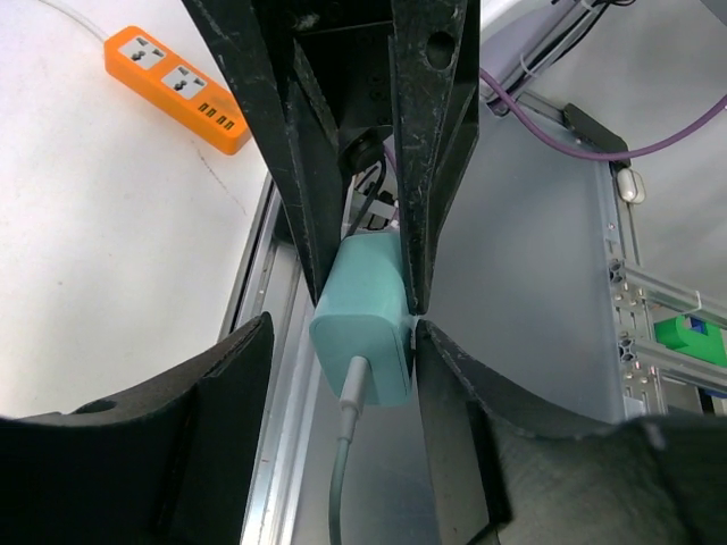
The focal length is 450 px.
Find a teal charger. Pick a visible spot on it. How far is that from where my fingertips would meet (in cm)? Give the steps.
Where the fingertips would meet: at (344, 328), depth ≈ 14.9 cm
Teal charger: at (361, 318), depth ≈ 12.7 cm
Ahead = object depth − fingertip depth = 12.7 − 14.9 = -2.2 cm
Right of the fingertips ≈ 0.6 cm
Down from the fingertips ≈ -0.5 cm
Distance = √(ahead² + right² + down²) = √((-2.2)² + 0.6² + (-0.5)²) = 2.3 cm
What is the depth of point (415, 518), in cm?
41.5
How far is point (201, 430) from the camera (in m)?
0.084
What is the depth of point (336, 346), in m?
0.135
